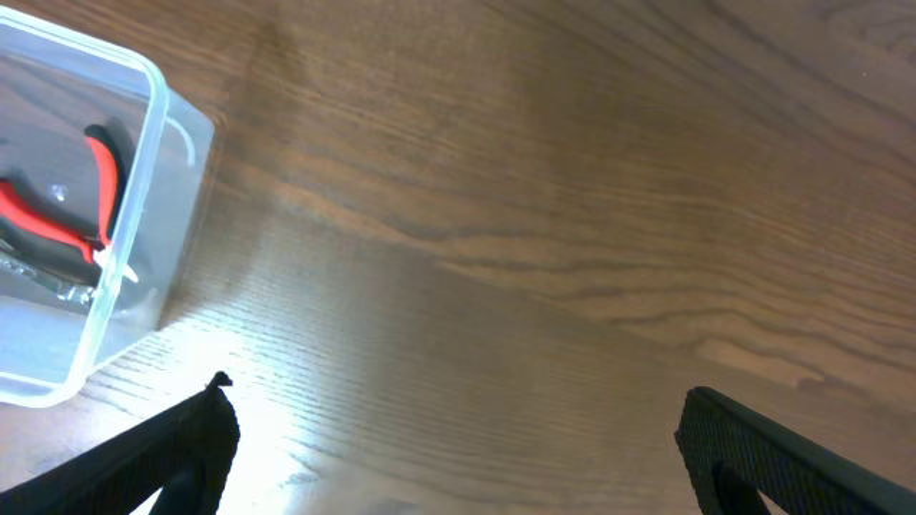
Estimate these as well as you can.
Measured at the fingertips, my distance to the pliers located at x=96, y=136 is 0.337 metres.
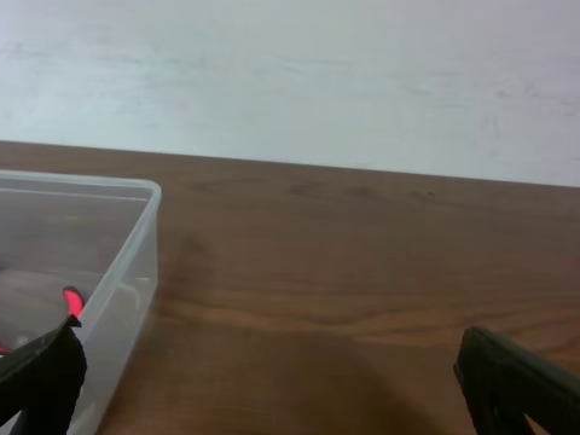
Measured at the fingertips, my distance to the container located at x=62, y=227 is 0.301 metres.
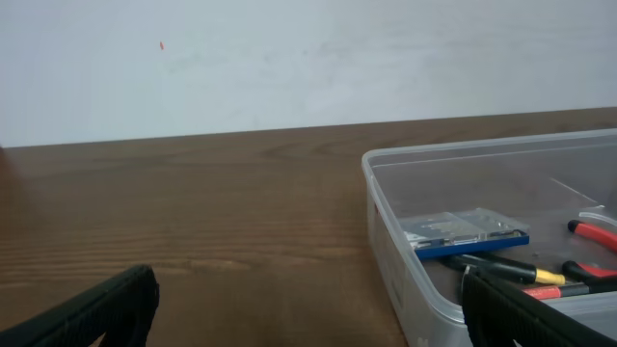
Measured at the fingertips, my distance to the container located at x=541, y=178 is 0.365 metres.
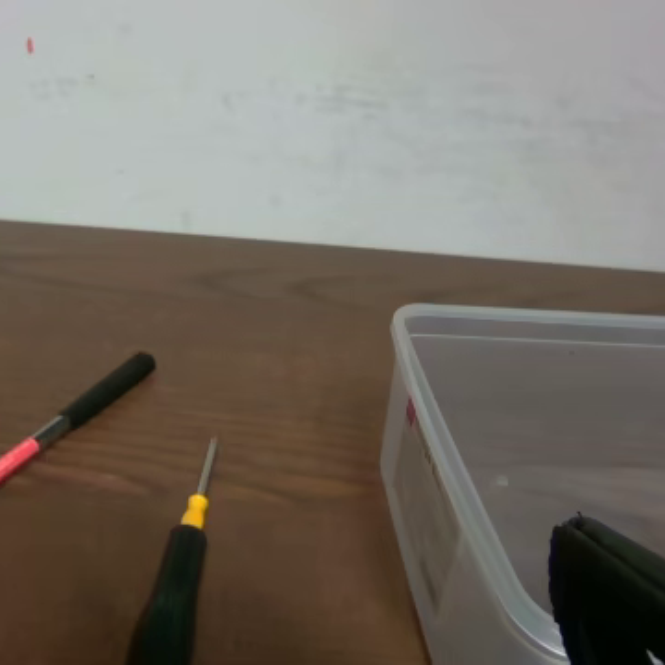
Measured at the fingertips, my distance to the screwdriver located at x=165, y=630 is 0.178 metres.
